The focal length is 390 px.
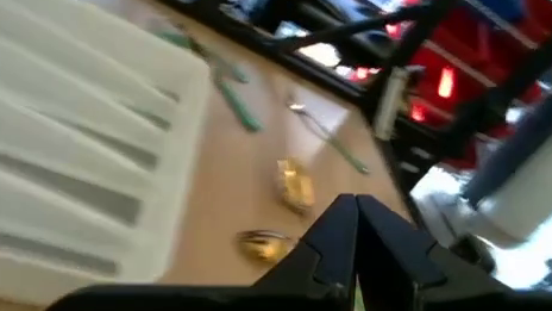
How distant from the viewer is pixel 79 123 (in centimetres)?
33.7

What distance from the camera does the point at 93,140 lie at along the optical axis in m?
0.330

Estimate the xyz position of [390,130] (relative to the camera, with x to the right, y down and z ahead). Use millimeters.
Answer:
(216, -47, 704)

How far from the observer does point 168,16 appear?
2.045 ft

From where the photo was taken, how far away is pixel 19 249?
23.0cm

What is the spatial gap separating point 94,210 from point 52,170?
1.63 inches

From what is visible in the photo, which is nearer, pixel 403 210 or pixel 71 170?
pixel 71 170

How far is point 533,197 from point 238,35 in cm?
272.4

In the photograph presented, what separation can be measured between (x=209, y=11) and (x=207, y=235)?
0.493 metres

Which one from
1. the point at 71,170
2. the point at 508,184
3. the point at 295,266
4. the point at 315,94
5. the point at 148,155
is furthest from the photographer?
the point at 508,184

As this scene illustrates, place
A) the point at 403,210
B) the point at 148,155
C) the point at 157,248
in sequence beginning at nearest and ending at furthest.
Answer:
the point at 157,248
the point at 148,155
the point at 403,210

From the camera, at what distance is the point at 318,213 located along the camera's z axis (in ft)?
1.322

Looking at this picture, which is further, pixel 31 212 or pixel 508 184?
pixel 508 184

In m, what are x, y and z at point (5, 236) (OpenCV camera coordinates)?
(-0.154, 0.046, 0.234)

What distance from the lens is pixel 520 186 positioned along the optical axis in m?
2.609

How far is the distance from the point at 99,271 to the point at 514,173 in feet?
9.838

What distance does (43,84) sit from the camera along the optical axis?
0.324 metres

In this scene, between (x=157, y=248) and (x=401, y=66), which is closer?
(x=157, y=248)

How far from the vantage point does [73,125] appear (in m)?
0.336

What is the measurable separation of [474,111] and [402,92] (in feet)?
0.628

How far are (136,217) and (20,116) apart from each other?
0.333ft

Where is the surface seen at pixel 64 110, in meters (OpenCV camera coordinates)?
(-0.173, -0.038, 0.331)

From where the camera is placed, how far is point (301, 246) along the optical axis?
74 millimetres
